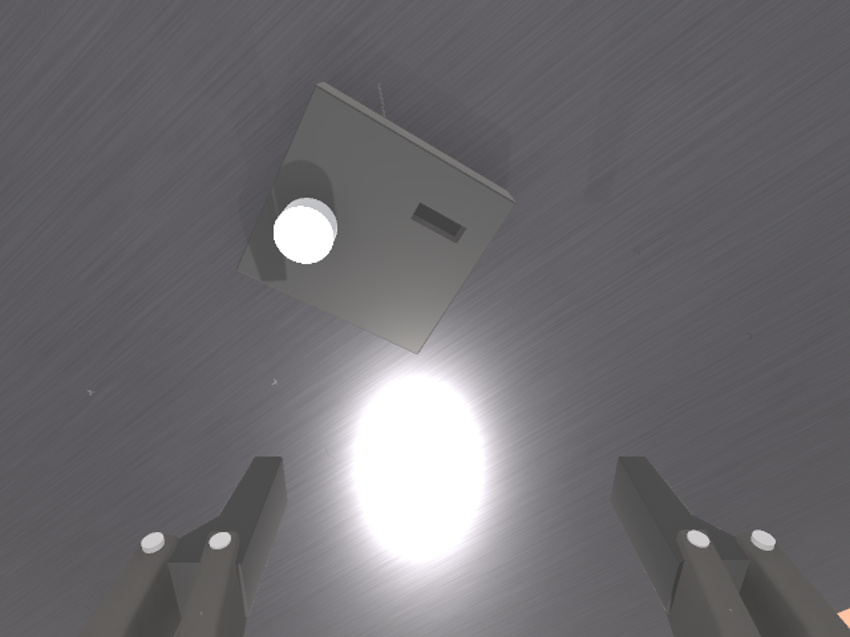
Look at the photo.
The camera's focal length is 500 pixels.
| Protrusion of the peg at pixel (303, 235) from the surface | 10 mm |
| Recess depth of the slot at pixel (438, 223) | 8 mm |
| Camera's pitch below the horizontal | 62° |
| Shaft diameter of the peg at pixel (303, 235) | 18 mm |
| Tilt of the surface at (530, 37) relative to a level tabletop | 0° |
